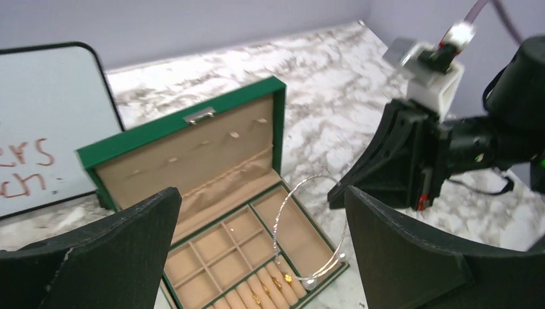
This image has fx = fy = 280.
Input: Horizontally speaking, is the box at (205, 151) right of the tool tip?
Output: no
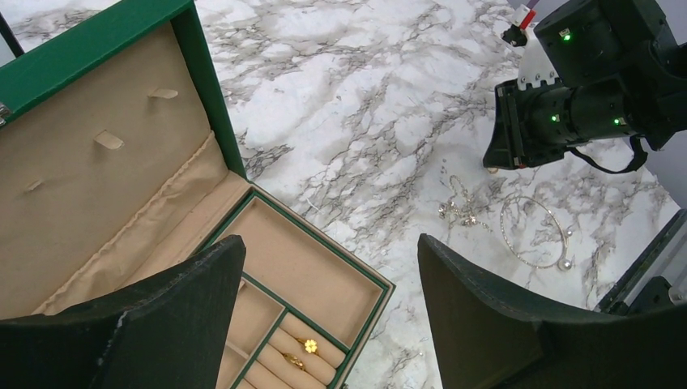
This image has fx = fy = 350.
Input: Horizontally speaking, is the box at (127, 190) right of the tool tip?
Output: no
